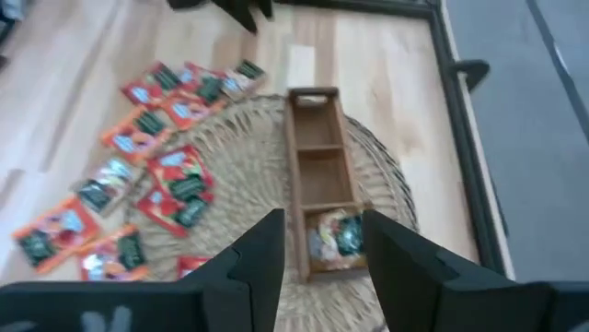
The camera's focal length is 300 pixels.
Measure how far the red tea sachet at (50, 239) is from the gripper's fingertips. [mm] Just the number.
394
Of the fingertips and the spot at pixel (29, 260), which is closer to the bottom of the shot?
the spot at pixel (29, 260)
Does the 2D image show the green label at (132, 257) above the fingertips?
no
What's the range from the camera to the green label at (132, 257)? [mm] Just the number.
345
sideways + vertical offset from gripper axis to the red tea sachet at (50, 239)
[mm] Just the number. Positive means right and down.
[-303, 148]
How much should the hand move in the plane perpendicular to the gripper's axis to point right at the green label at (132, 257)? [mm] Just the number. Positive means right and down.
[-201, 164]
